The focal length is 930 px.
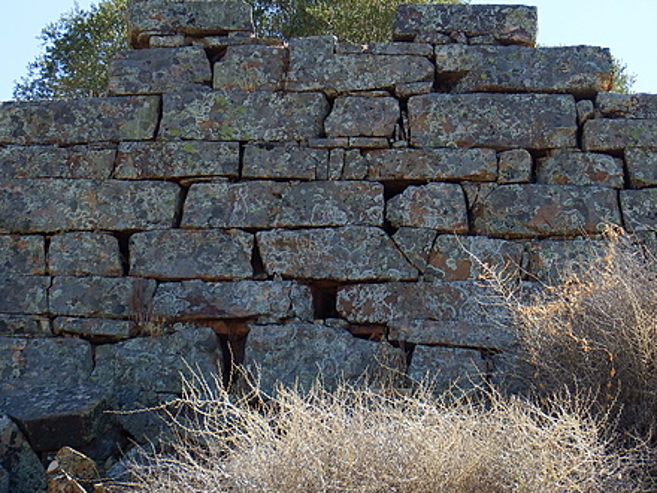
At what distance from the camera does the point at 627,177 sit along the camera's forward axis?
6.31m

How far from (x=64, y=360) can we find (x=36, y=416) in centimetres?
81

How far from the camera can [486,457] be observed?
12.5ft

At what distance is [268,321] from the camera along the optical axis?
605 centimetres

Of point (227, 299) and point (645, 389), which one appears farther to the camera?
point (227, 299)

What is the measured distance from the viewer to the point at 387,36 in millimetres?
14253

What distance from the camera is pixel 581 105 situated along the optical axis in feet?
21.2

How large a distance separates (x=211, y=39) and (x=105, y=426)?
113 inches

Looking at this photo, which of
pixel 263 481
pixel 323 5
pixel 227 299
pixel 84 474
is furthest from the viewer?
pixel 323 5

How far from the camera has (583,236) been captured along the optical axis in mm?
6110

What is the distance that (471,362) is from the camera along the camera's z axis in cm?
579

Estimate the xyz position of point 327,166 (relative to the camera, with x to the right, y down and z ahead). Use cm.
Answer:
(0, -55, 637)

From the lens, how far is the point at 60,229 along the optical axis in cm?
641

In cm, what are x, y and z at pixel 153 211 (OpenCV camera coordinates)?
(-118, -24, 638)

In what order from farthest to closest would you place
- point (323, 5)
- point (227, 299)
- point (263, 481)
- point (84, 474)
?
point (323, 5)
point (227, 299)
point (84, 474)
point (263, 481)

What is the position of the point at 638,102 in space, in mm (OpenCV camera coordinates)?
(2213, -1029, 6484)

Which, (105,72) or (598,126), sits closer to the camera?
(598,126)

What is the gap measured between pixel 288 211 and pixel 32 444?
2132 mm

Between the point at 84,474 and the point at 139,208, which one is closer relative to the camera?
the point at 84,474

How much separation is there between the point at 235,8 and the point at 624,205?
3.12 meters

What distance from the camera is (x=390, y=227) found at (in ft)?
20.6

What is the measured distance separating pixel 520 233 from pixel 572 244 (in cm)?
35

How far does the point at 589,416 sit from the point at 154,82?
3835 mm
